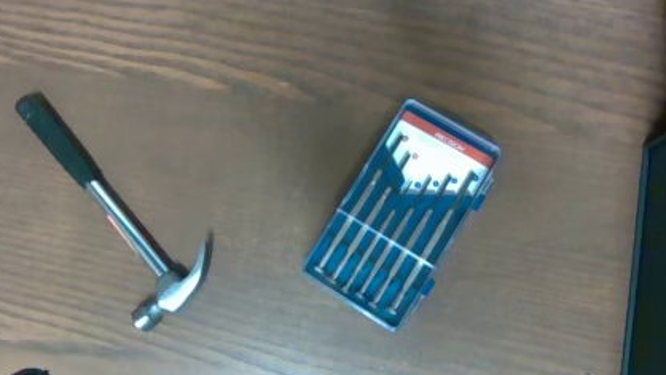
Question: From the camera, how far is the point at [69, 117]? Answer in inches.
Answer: The depth is 14.0 in.

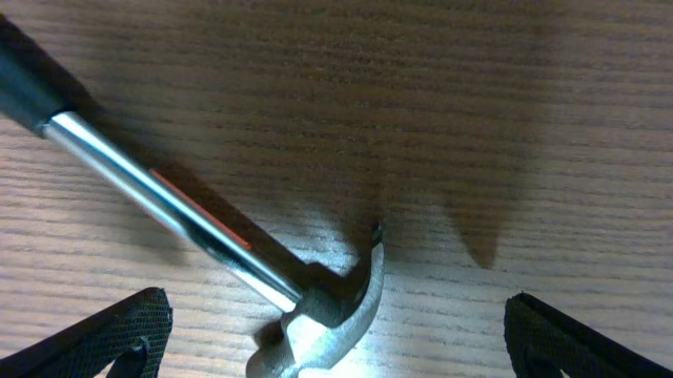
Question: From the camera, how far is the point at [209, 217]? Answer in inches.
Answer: The depth is 3.9 in.

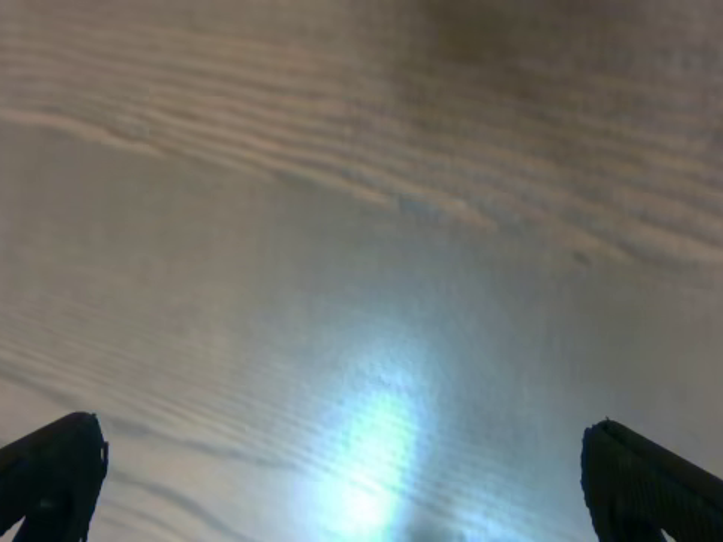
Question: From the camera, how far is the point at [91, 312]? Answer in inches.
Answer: The depth is 13.5 in.

